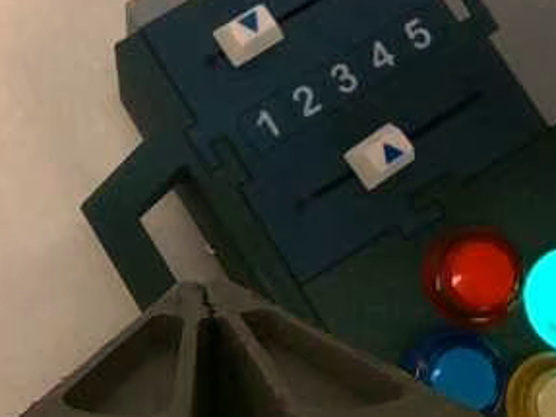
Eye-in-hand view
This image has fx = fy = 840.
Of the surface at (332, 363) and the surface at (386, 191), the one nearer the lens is the surface at (332, 363).
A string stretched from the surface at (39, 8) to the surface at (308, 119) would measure 12.0 cm.
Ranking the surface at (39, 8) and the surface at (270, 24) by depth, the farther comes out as the surface at (39, 8).
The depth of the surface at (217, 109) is 27.8 cm.
